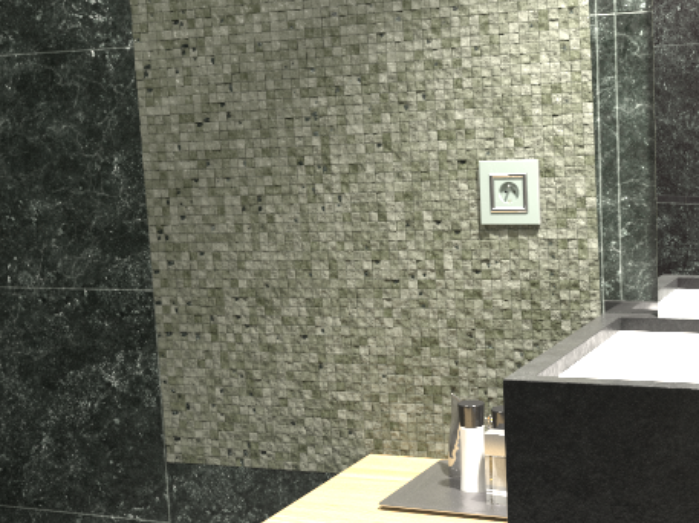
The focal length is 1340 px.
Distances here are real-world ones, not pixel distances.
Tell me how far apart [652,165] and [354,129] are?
2.07ft

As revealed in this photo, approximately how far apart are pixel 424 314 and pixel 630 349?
0.51 metres

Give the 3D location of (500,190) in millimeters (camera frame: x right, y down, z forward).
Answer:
(305, -143, 2672)

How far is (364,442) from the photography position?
288cm

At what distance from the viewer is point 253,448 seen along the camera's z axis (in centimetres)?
301

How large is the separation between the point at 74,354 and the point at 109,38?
75cm

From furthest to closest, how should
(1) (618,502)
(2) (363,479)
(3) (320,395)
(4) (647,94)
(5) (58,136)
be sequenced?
1. (5) (58,136)
2. (3) (320,395)
3. (2) (363,479)
4. (4) (647,94)
5. (1) (618,502)

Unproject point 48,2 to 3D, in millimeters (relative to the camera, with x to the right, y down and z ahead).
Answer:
(-686, -593, 3089)

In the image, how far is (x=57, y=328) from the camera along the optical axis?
3203 millimetres

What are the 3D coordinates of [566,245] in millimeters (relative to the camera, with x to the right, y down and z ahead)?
(431, -32, 2629)

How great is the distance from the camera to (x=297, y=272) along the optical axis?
9.51 feet

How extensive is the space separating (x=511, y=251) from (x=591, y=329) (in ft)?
1.00

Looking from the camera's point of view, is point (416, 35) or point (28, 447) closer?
point (416, 35)

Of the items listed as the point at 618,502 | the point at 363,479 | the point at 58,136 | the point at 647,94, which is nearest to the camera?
the point at 618,502

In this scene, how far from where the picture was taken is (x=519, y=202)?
265 cm

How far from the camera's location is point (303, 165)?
112 inches

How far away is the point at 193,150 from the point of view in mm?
2972

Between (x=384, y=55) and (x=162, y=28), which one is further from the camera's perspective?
(x=162, y=28)

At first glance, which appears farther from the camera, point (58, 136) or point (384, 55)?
point (58, 136)

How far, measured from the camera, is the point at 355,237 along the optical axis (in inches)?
111

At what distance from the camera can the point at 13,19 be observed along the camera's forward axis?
10.3 ft

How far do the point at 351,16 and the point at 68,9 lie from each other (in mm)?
714

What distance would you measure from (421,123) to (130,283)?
32.1 inches
